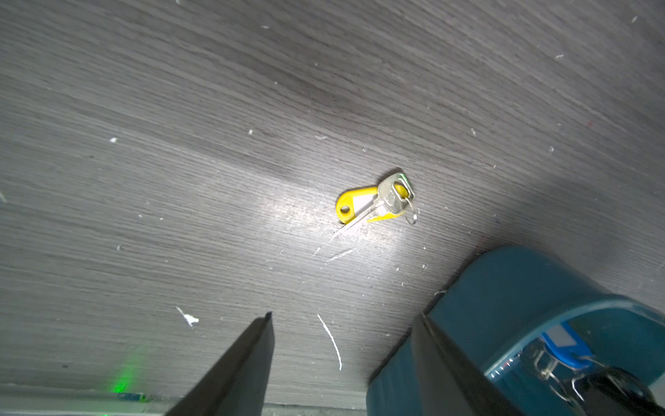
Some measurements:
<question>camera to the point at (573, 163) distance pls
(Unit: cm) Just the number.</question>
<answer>16.1</answer>
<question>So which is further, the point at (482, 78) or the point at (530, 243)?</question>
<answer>point at (530, 243)</answer>
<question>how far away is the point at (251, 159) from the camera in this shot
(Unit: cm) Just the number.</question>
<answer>13.2</answer>
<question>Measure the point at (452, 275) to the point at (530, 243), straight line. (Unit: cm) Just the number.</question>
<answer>6.6</answer>
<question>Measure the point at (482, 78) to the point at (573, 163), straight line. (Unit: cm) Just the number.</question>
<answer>9.7</answer>
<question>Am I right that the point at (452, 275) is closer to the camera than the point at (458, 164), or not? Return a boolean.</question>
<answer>false</answer>
